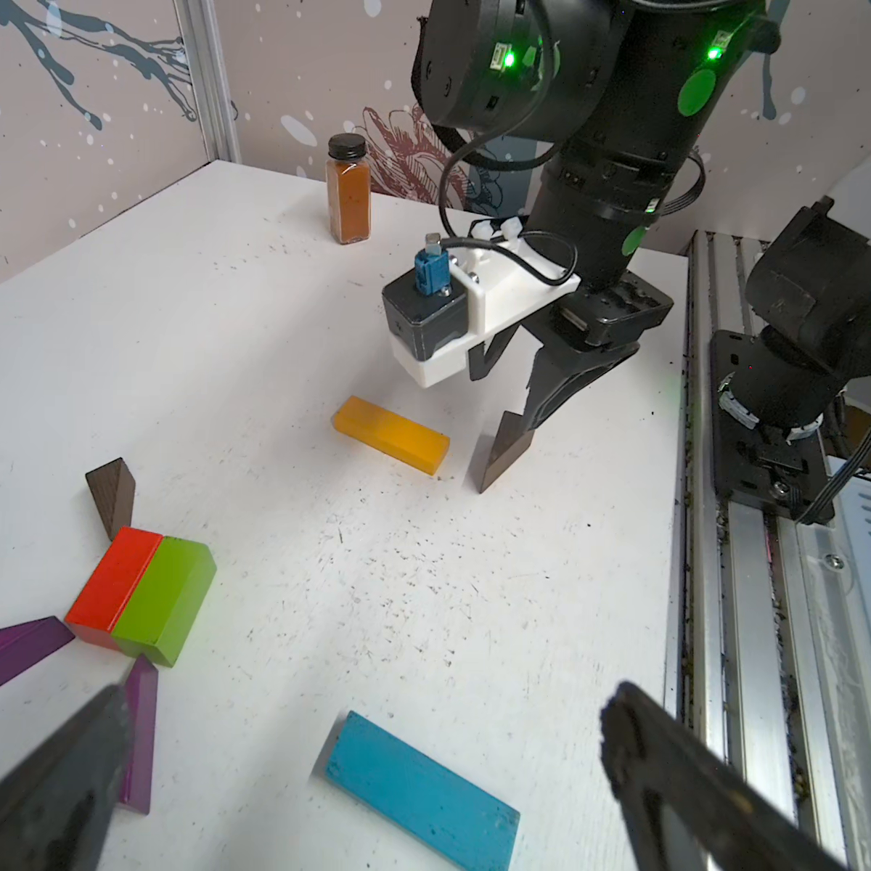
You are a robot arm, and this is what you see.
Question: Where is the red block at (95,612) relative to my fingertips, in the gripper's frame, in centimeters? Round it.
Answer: The gripper should go 15 centimeters left, 12 centimeters down and 14 centimeters forward.

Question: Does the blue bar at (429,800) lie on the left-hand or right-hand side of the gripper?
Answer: Looks like right.

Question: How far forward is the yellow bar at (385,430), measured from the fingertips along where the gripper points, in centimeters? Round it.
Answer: Around 28 centimeters to go.

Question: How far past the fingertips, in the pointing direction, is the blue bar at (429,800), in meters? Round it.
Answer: The blue bar at (429,800) is 0.07 meters ahead.

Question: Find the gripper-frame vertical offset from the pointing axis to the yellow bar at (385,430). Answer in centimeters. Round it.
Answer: Go 9 centimeters down.

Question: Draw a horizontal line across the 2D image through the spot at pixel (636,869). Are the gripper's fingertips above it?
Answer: Yes.

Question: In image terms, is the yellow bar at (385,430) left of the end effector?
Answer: no

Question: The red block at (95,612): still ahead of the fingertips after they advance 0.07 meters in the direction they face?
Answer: yes

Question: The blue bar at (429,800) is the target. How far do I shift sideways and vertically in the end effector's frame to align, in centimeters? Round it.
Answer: The sideways and vertical offset from the gripper's axis to the blue bar at (429,800) is 3 centimeters right and 16 centimeters down.

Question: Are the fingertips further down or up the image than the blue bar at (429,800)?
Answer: The fingertips are further up in the image.

